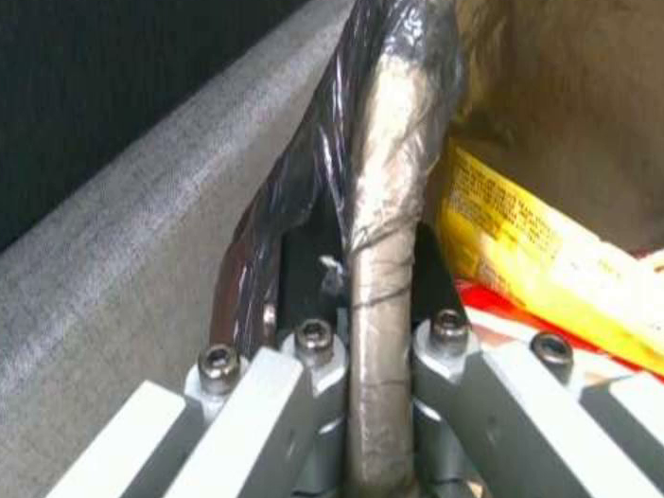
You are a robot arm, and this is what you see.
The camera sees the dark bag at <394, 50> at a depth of 10.0 cm.
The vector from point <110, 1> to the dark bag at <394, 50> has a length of 14.6 cm.
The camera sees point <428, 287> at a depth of 11.1 cm.
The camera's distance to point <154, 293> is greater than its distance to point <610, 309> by 4.8 cm.
